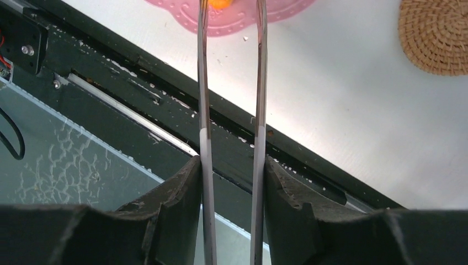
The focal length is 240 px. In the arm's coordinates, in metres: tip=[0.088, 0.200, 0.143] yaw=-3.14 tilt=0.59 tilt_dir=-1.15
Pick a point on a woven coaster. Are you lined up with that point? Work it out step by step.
Woven coaster: at (432, 21)
Spot straight below the gripper: (263, 109)
Offset right in the picture ≈ 0.143 m
Offset up in the picture ≈ 0.088 m
Picture right, in the arm's axes = (cos(yaw), sin(yaw)) = (cos(-3.14), sin(-3.14)) = (-1.000, -0.002)
Picture up, in the arm's axes = (-sin(yaw), cos(yaw)) = (0.002, -1.000)
Move = offset right × picture right + offset up × picture up = 0.143 × (-1.000, -0.002) + 0.088 × (0.002, -1.000) = (-0.143, -0.088) m
New position = tip + move = (0.088, 0.200) + (-0.143, -0.088) = (-0.055, 0.112) m
Length of the move = √((-0.143)² + (-0.088)²) = 0.168 m
Lined up (within 0.02 m)? 0.168 ≥ 0.02, so no
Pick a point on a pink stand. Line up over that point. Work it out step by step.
Pink stand: at (231, 19)
Spot straight below the gripper: (263, 109)
Offset right in the picture ≈ -0.037 m
Offset up in the picture ≈ 0.092 m
Picture right, in the arm's axes = (cos(yaw), sin(yaw)) = (cos(-3.14), sin(-3.14)) = (-1.000, -0.002)
Picture up, in the arm's axes = (-sin(yaw), cos(yaw)) = (0.002, -1.000)
Move = offset right × picture right + offset up × picture up = -0.037 × (-1.000, -0.002) + 0.092 × (0.002, -1.000) = (0.037, -0.092) m
New position = tip + move = (0.088, 0.200) + (0.037, -0.092) = (0.125, 0.108) m
Length of the move = √(0.037² + (-0.092)²) = 0.099 m
Lined up before moving (within 0.02 m)? 0.099 ≥ 0.02, so no
